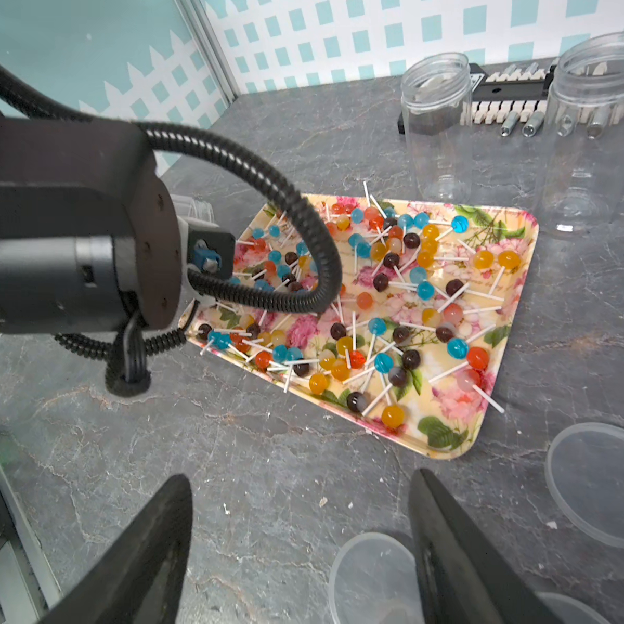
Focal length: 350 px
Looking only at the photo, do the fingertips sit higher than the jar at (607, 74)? No.
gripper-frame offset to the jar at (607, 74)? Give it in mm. Using the gripper's own axes, the move from the fingertips to the jar at (607, 74) is 195 mm to the right, 110 mm up and 196 mm forward.
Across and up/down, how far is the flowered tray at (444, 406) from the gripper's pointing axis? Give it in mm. Go 102 mm to the right and 80 mm down.
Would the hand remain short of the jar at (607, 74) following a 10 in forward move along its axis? No.
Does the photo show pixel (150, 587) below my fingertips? Yes.
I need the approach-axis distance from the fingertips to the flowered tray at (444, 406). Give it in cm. Something like 12.5 cm.
